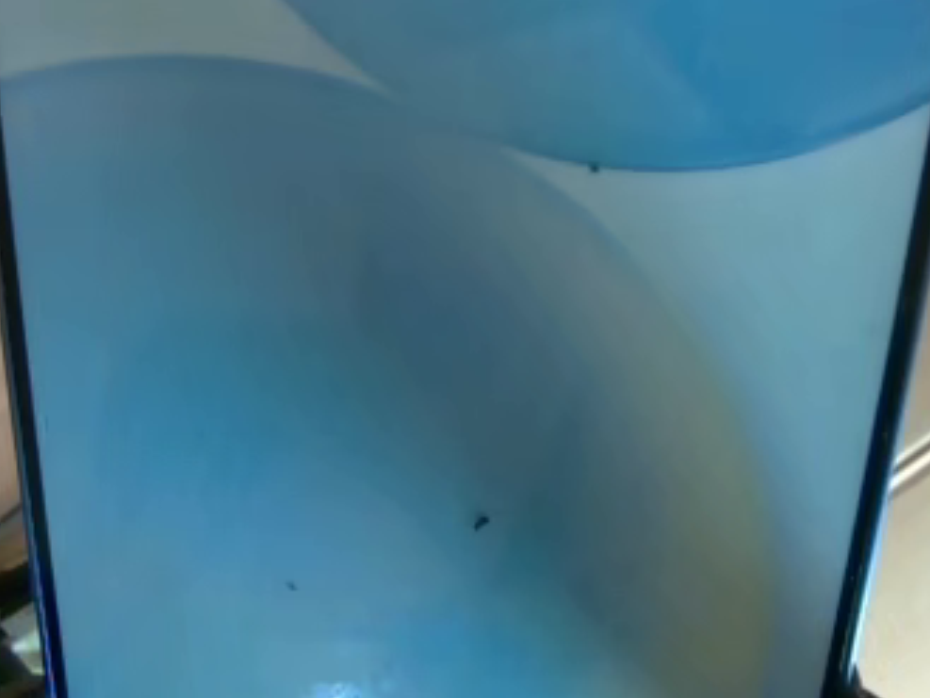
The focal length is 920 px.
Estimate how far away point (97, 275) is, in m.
0.075
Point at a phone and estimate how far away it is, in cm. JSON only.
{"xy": [467, 159], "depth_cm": 7.2}
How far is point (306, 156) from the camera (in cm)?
7.2
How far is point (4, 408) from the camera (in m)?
0.382
